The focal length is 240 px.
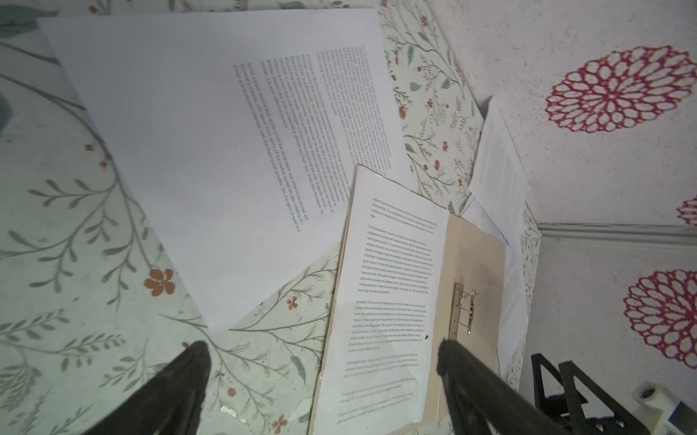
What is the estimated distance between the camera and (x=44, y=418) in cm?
13.6

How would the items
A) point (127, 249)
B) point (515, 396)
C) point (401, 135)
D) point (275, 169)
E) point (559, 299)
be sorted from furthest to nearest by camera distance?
1. point (559, 299)
2. point (401, 135)
3. point (275, 169)
4. point (127, 249)
5. point (515, 396)

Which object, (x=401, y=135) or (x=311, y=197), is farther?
(x=401, y=135)

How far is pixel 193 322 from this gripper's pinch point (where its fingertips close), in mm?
133

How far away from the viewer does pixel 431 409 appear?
0.38 metres

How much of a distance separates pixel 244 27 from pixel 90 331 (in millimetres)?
232

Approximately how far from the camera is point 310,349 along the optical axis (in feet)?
0.80

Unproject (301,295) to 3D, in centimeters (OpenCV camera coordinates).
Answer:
(-2.6, 7.2, 23.6)

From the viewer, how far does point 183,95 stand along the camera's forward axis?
17.5 centimetres

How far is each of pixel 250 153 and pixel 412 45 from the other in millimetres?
290

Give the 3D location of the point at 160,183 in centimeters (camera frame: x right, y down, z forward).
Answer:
(-11.4, -2.1, 16.7)

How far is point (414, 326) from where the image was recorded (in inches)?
13.58

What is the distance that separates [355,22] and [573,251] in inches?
35.25

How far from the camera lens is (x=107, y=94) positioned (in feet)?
0.49

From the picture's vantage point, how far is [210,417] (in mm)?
188

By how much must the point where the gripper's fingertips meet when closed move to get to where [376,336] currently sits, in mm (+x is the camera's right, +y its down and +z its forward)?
(61, 89, 206)

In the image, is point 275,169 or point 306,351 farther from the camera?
point 306,351

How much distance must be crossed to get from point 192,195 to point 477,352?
56.6cm

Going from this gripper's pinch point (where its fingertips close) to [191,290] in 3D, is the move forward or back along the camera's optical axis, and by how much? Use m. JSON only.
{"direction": "forward", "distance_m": 0.085}

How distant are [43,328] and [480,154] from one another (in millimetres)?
596

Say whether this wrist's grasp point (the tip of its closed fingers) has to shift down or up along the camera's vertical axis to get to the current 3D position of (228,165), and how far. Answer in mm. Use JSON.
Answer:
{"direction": "up", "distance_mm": 89}

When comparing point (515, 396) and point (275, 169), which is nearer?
point (515, 396)

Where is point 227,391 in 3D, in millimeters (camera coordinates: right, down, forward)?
(-81, 133, 196)

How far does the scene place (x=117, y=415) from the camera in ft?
0.20

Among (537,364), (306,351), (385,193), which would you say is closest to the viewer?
(306,351)

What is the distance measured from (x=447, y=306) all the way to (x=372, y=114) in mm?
311

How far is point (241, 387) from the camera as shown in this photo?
203 millimetres
